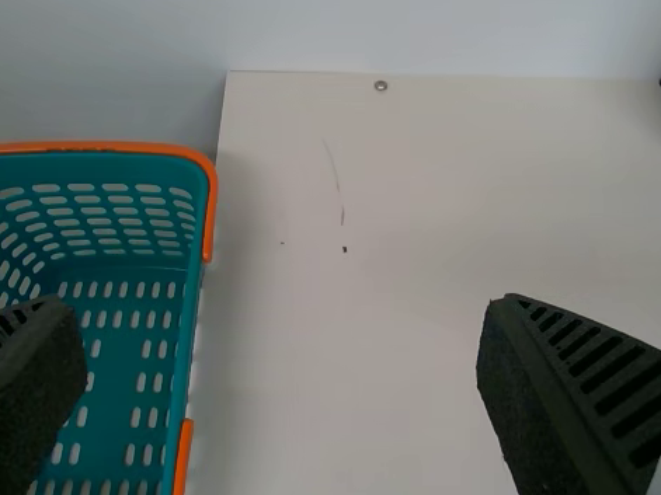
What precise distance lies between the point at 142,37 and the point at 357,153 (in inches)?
10.01

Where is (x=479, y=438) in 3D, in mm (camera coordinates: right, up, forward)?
(116, -149, 424)

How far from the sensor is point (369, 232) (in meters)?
0.512

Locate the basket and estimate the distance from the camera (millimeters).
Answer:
[187, 335], 392 millimeters

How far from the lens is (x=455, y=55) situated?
1.939 ft

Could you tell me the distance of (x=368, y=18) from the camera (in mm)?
552

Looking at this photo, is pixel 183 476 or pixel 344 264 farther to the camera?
pixel 344 264

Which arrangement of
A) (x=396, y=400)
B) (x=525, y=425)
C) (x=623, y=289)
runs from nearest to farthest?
(x=525, y=425)
(x=396, y=400)
(x=623, y=289)

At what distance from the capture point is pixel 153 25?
55.5 cm

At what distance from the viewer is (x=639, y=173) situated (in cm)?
55.4

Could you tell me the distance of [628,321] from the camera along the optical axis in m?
0.475

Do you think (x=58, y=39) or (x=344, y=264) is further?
(x=58, y=39)

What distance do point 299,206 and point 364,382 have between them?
0.177m

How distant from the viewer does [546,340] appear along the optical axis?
9.6 centimetres

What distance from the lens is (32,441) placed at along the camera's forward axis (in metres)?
0.093

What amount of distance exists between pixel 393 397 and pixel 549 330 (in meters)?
0.355

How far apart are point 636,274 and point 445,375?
0.677 ft

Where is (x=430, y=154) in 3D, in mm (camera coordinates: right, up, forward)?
(100, 93, 558)
